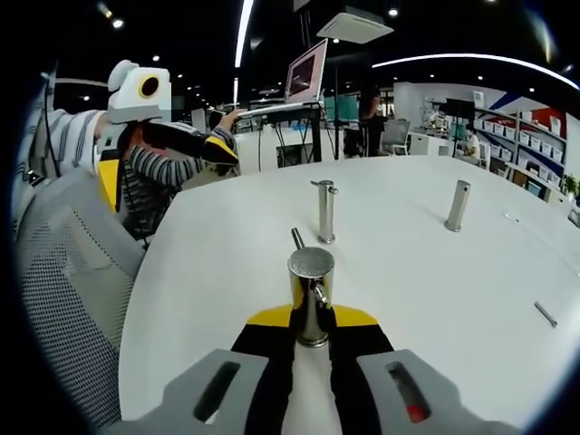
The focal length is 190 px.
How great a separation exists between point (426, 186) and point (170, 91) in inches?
221.10

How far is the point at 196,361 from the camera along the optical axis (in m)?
0.086

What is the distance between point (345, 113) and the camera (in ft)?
5.169

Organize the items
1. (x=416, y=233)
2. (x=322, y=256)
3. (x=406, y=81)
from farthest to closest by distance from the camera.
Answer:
(x=406, y=81)
(x=416, y=233)
(x=322, y=256)

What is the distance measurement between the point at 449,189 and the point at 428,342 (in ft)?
1.201

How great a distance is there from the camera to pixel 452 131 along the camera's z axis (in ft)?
8.296

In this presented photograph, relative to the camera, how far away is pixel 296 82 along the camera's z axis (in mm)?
611

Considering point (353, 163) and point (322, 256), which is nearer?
point (322, 256)

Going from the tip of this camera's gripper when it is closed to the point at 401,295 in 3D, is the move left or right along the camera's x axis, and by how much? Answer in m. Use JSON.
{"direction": "right", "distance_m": 0.073}

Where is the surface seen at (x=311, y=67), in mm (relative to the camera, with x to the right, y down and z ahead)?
(29, -535, 506)

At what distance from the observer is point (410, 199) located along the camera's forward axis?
283mm

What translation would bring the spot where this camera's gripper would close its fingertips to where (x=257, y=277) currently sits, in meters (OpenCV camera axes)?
(-0.043, -0.014, 0.033)

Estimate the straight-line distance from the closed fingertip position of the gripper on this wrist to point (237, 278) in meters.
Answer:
0.070

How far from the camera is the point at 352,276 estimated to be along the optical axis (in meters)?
0.153

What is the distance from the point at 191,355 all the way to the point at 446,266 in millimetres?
227

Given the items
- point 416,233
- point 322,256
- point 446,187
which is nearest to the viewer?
point 322,256

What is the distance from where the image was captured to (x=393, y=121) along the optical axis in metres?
2.272

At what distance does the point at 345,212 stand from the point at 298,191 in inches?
4.26

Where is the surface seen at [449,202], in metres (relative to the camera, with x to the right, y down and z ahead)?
(0.261, -0.035, 0.271)

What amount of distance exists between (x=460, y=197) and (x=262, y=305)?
0.247 meters

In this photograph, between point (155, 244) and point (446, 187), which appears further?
point (446, 187)

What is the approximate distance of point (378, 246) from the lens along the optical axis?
0.186 metres

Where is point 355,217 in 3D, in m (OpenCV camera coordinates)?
(0.068, -0.007, 0.242)

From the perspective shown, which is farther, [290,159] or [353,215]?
[290,159]

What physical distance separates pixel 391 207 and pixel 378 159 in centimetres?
36.8

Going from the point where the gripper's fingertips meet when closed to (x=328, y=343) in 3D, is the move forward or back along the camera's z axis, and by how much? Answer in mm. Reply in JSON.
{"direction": "back", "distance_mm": 23}

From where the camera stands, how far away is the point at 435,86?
3.369 meters
